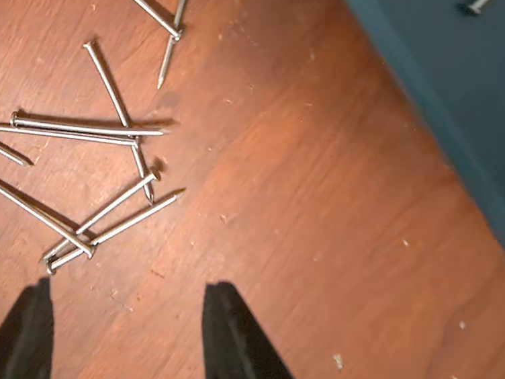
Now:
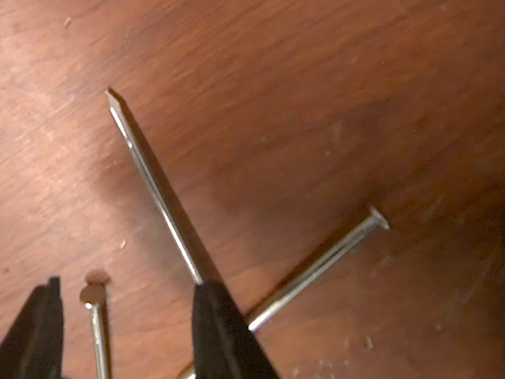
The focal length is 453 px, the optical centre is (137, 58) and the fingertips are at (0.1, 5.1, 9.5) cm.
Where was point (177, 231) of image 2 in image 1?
out of view
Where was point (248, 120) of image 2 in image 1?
out of view
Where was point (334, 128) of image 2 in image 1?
out of view
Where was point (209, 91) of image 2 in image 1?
out of view
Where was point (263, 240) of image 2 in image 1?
out of view
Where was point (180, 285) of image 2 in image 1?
[135, 14]
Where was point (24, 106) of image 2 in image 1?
out of view
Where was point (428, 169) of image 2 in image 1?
out of view
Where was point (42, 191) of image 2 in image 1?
out of view
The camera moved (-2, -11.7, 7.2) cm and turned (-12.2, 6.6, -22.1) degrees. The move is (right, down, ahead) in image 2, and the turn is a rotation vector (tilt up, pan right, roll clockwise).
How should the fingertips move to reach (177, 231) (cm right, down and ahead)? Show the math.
Match in image 1: out of view, so can't triangulate
Depth ≈ 11.4 cm
Right of the camera ≈ 1.0 cm
Down from the camera ≈ 4.1 cm
Offset = (right, down, depth) - fingertips = (1.0, 4.1, 11.4) - (0.1, 5.1, 9.5) = (0.9, -1.0, 1.9) cm
Between the fingers? no
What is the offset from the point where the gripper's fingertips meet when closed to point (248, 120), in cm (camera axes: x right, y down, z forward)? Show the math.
Match in image 1: out of view, so can't triangulate
Depth ≈ 10.6 cm
Right of the camera = (x - centre x) · depth / focal length = (248 - 137) · 10.6 / 453 = 2.6 cm
Down from the camera = (y - centre y) · depth / focal length = (120 - 58) · 10.6 / 453 = 1.5 cm
Offset = (right, down, depth) - fingertips = (2.6, 1.5, 10.6) - (0.1, 5.1, 9.5) = (2.5, -3.6, 1.1) cm
Between the fingers? no
